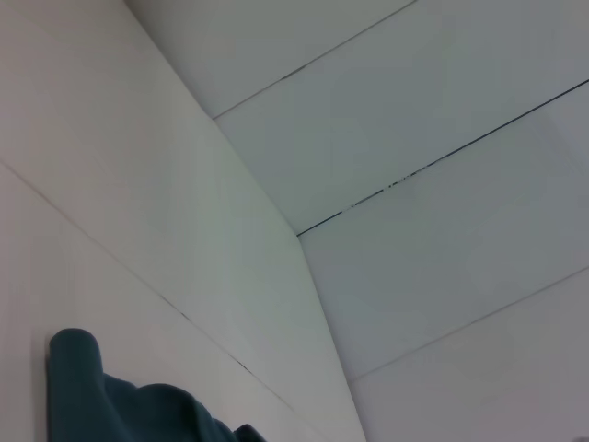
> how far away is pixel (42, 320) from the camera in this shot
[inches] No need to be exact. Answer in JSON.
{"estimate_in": 13}
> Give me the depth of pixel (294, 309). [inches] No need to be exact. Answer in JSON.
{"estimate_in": 37}
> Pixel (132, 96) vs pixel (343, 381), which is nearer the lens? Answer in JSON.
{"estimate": "pixel (132, 96)"}
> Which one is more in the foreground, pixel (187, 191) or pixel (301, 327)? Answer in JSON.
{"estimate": "pixel (187, 191)"}
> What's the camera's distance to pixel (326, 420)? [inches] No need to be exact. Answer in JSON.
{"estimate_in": 31}
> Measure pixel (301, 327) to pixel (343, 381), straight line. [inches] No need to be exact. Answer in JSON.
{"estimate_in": 7}
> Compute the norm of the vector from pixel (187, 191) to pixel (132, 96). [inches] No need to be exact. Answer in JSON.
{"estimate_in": 5}
